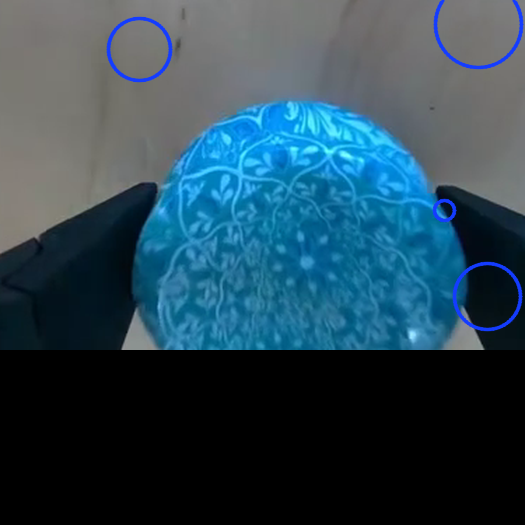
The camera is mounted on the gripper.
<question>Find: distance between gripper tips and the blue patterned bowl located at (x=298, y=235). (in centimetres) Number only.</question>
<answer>3</answer>
